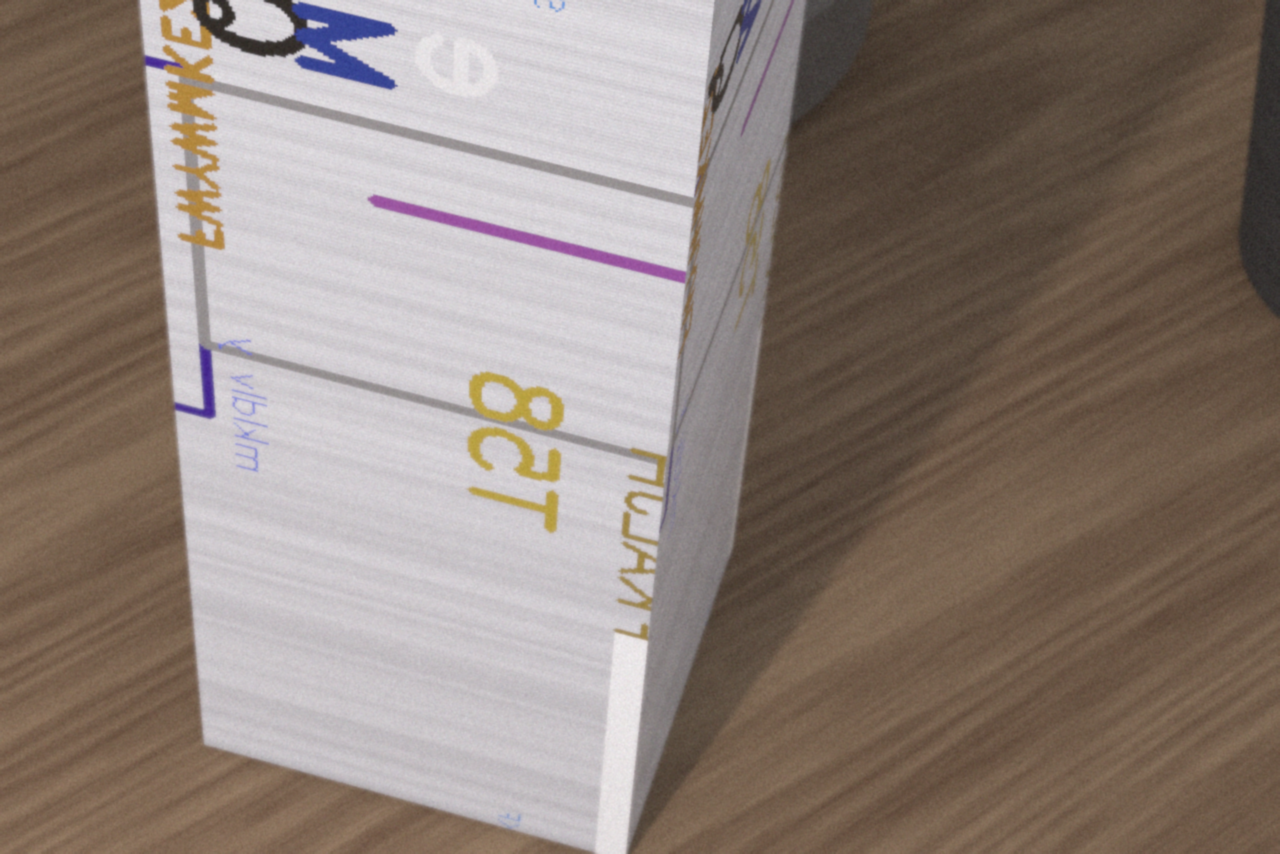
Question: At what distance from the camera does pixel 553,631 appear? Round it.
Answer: about 0.45 m

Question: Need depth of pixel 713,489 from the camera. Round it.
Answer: about 0.48 m

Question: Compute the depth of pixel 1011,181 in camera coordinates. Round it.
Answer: about 0.61 m

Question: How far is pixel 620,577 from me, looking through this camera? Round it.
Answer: about 0.44 m

